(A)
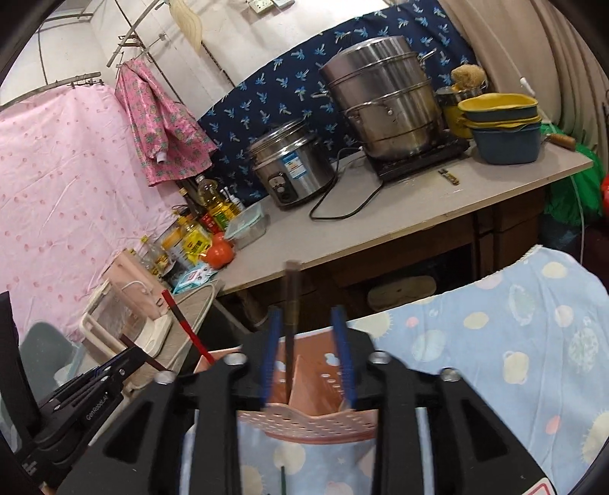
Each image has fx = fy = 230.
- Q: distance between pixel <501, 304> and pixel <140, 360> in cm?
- 40.4 centimetres
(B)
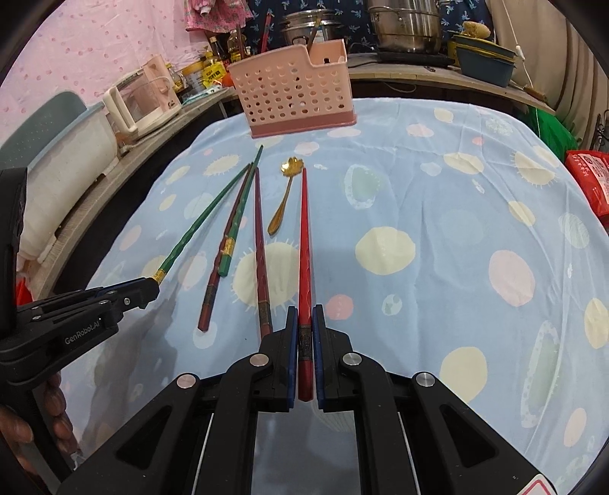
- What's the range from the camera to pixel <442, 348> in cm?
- 11.7 centimetres
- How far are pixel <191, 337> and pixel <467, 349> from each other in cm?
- 19.6 centimetres
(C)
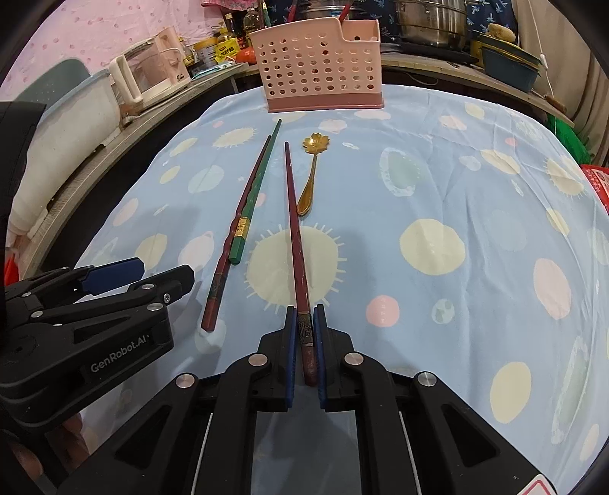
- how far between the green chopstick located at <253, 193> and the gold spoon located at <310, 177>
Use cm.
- 5.2 centimetres
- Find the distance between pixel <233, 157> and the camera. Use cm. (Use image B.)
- 34.2 centimetres
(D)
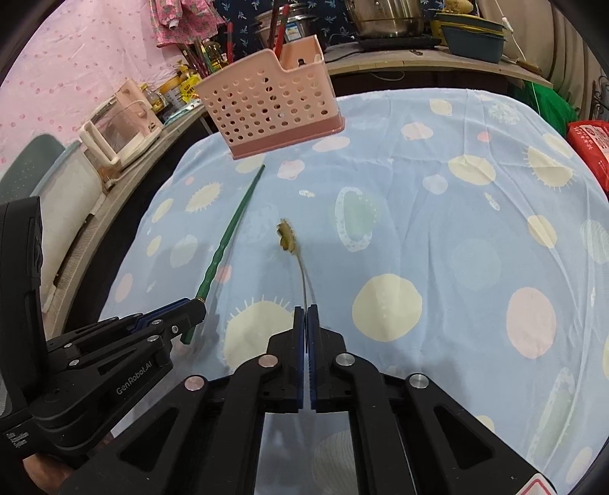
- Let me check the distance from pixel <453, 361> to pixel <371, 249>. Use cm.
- 10.0 centimetres
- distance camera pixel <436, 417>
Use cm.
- 4.7 centimetres
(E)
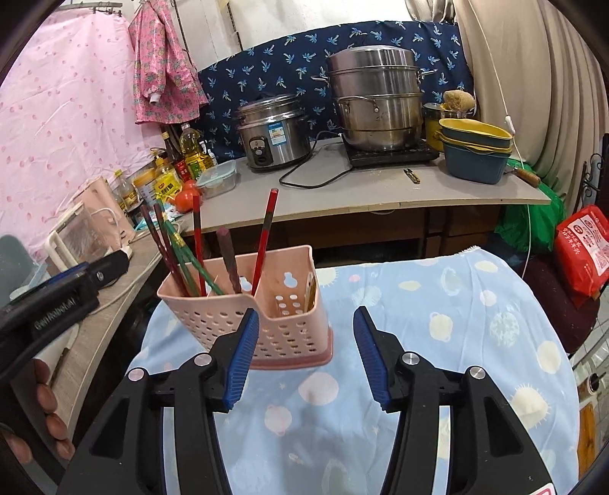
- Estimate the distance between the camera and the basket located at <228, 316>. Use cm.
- 22.8 centimetres
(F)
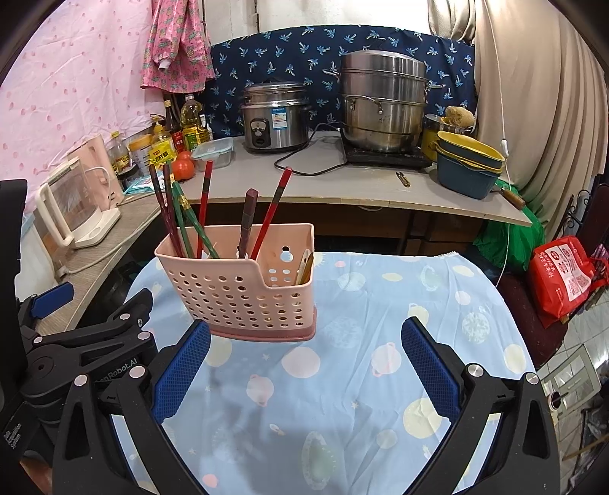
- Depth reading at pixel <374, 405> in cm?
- 23.0 centimetres
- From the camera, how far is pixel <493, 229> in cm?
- 63.0 centimetres
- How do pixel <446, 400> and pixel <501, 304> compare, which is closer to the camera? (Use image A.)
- pixel <446, 400>
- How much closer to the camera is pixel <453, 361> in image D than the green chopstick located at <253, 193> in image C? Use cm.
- 8.9 centimetres
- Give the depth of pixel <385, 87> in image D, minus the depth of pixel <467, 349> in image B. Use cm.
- 42.5 centimetres
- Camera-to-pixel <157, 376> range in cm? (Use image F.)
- 6.0 centimetres
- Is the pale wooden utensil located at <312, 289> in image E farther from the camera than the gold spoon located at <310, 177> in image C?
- yes
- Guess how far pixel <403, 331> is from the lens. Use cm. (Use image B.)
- 13.2 centimetres
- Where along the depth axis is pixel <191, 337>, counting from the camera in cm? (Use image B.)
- 16.4 centimetres
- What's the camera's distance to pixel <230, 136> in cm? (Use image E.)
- 101.5 centimetres
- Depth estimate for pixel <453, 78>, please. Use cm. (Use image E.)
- 58.5 centimetres
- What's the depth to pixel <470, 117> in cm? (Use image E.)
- 63.7 centimetres
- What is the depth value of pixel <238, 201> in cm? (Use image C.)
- 20.1 centimetres
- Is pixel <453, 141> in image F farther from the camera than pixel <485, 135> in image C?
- yes
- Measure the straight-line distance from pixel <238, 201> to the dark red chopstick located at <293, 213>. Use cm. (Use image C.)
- 5.9 centimetres
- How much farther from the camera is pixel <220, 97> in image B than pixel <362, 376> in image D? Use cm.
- 49.6 centimetres
